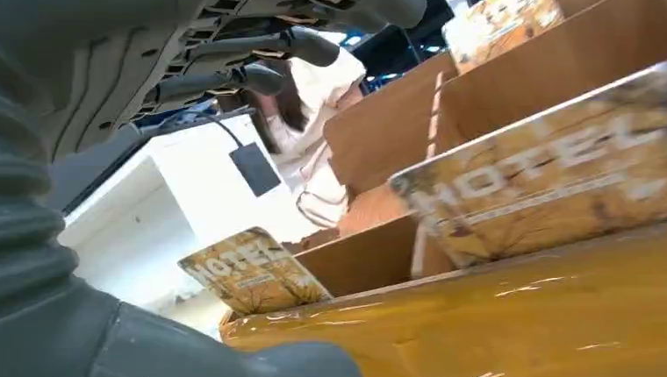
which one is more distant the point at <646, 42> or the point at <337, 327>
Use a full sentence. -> Of the point at <646, 42> and the point at <337, 327>, the one with the larger depth is the point at <646, 42>.
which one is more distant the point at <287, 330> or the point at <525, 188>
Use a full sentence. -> Of the point at <287, 330> and the point at <525, 188>, the one with the larger depth is the point at <287, 330>.
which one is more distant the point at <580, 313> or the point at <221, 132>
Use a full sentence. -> Of the point at <580, 313> and the point at <221, 132>, the one with the larger depth is the point at <221, 132>.
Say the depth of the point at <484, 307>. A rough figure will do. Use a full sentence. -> From where the picture was taken, the point at <484, 307> is about 102 millimeters away.
